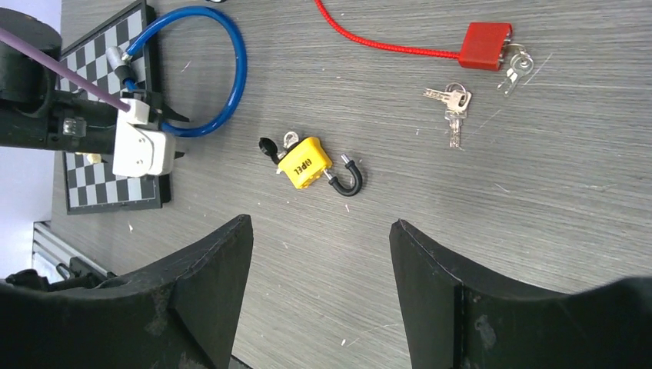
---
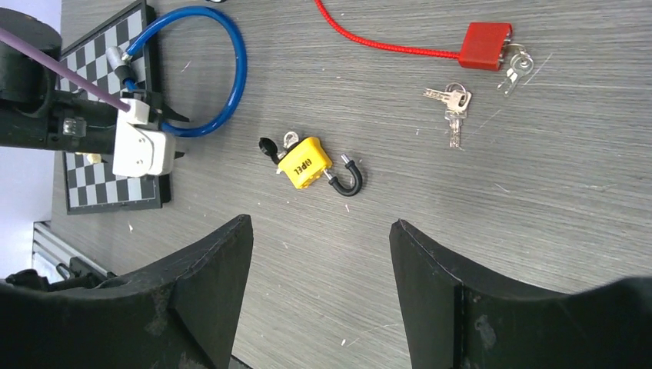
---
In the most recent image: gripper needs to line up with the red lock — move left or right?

right

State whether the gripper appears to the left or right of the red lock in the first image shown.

left

